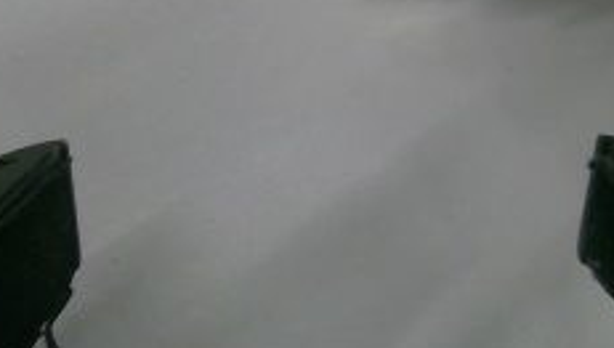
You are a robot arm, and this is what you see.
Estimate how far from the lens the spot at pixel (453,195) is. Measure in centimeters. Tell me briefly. The estimated depth of the spot at pixel (453,195) from the camera is 13.5 cm.
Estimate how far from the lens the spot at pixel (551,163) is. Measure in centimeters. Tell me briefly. The estimated depth of the spot at pixel (551,163) from the camera is 14.2 cm.
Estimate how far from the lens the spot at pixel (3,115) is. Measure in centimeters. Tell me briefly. The estimated depth of the spot at pixel (3,115) from the camera is 12.8 cm.
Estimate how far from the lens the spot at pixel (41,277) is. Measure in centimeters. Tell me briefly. The estimated depth of the spot at pixel (41,277) from the camera is 7.8 cm.
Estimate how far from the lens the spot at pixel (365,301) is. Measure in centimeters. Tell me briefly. The estimated depth of the spot at pixel (365,301) from the camera is 12.2 cm.
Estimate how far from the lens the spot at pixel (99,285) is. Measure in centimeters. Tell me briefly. The estimated depth of the spot at pixel (99,285) from the camera is 11.6 cm.
